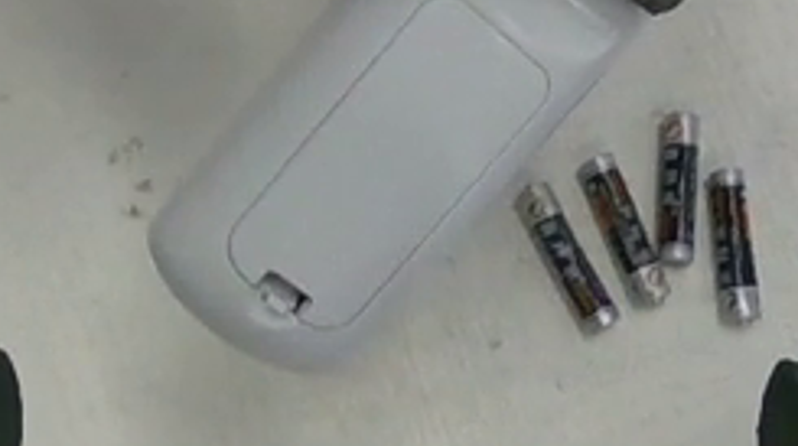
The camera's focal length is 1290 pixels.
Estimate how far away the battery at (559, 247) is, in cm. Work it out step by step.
True span ≈ 4.3 cm
Edges: (528, 191), (605, 331)
Span in the image = sqrt((605 - 528)^2 + (331 - 191)^2) = 160 px
Depth = focal length * true span / span in the image = 1290 * 4.3 / 160 = 34.7 cm
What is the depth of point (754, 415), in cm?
34.8
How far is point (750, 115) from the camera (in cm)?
36.8
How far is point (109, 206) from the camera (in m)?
0.338
